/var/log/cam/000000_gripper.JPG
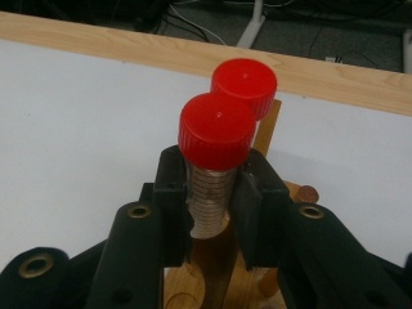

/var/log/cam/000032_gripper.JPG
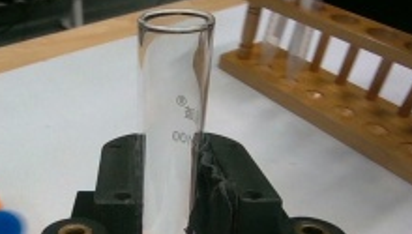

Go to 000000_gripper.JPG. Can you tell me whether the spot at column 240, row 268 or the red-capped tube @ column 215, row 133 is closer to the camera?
The red-capped tube @ column 215, row 133.
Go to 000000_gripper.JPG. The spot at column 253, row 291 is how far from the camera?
About 6.2 inches.
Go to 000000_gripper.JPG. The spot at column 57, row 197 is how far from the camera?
About 8.1 inches.
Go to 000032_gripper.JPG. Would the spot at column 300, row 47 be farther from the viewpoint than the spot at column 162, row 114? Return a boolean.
True
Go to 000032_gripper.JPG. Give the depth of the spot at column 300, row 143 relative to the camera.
About 13.9 inches.
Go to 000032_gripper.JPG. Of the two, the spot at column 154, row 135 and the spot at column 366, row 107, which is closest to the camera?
The spot at column 154, row 135.
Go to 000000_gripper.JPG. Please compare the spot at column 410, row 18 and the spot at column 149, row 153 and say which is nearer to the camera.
The spot at column 149, row 153.
